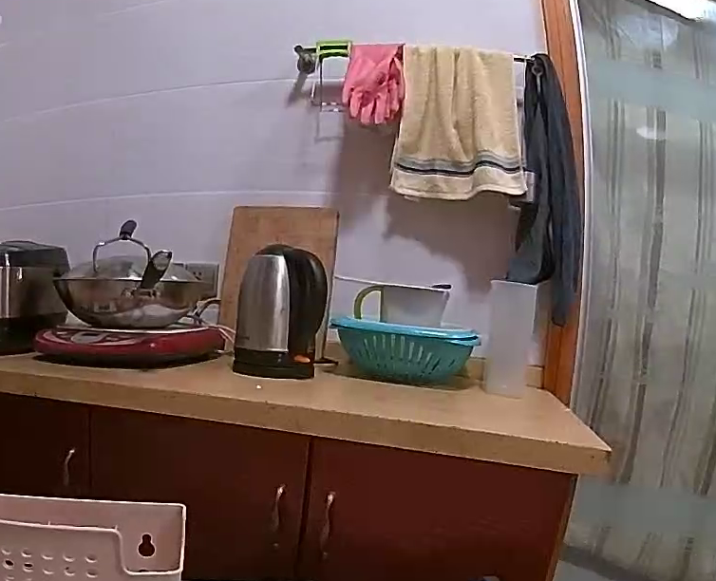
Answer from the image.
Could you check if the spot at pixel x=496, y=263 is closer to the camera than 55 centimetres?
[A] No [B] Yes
[A]
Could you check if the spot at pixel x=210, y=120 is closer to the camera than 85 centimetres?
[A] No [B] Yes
[A]
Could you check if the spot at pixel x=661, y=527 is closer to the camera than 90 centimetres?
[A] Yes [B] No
[B]
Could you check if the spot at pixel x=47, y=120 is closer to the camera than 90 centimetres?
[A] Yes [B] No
[B]
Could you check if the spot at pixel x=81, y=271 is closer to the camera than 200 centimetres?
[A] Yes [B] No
[A]
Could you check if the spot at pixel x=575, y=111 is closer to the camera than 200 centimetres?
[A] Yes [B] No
[A]
